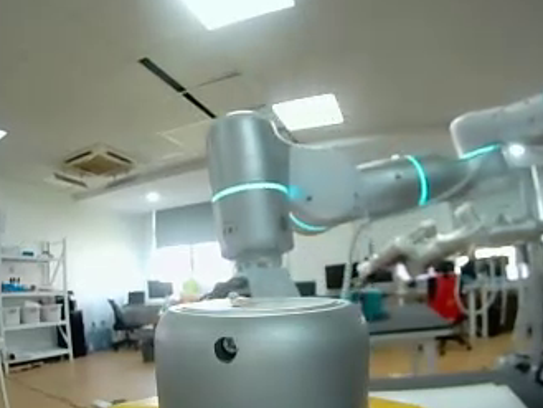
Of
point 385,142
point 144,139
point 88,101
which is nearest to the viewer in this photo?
point 88,101

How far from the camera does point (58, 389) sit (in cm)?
263.0

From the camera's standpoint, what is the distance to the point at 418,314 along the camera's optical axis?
6.143ft

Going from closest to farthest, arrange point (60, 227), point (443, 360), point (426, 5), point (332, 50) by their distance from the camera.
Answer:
point (426, 5)
point (332, 50)
point (443, 360)
point (60, 227)

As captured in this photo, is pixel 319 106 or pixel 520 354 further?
pixel 319 106

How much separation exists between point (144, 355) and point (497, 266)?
5.08 meters

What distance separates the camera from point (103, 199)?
16.484ft

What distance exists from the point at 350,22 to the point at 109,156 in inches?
123.60

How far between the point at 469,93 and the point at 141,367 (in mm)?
4807

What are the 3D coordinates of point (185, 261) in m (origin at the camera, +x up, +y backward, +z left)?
(-0.880, -5.266, 1.334)

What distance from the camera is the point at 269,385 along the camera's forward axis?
61mm

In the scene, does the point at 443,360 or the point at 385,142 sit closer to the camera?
the point at 443,360

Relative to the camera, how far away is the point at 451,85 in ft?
9.30

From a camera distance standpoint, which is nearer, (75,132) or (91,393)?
(91,393)

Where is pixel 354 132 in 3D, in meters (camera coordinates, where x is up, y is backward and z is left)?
(0.833, -3.911, -0.942)

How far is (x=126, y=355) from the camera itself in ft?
14.54

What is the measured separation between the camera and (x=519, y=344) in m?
1.65

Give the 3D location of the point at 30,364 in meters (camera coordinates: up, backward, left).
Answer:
(-1.972, -3.421, 3.187)

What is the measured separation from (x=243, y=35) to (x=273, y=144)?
2.12 m

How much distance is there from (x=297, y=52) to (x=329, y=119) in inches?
46.35

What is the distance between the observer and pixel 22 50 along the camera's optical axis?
186.6 centimetres

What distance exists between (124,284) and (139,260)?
0.54 metres

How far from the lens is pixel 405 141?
155.15 inches
